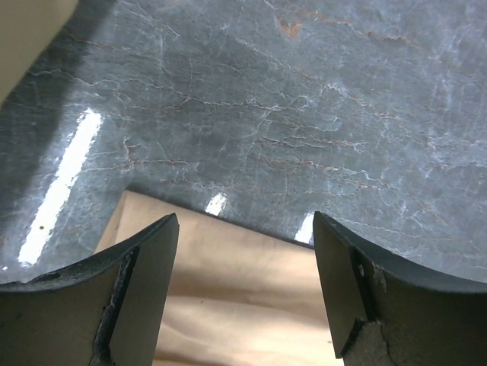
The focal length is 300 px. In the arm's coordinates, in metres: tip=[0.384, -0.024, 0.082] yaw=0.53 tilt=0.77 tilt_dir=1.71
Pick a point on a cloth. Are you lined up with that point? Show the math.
Cloth: pixel (246, 305)
Where the gripper would land if lowered vertically: (211, 193)
Error right in the picture ≈ 0.020 m
Error up in the picture ≈ -0.085 m
Picture right, in the arm's axes = (cos(yaw), sin(yaw)) = (cos(0.53), sin(0.53)) = (0.863, 0.506)
Picture up, in the arm's axes = (-sin(yaw), cos(yaw)) = (-0.506, 0.863)
Move = error right * picture right + error up * picture up = 0.020 * (0.863, 0.506) + (-0.085) * (-0.506, 0.863) = (0.060, -0.063) m
Target = tip + move = (0.384, -0.024) + (0.060, -0.063) = (0.444, -0.087) m
Length of the move = sqrt(0.060^2 + (-0.063)^2) = 0.087 m
Lined up (within 0.02 m)? 0.087 >= 0.02, so no
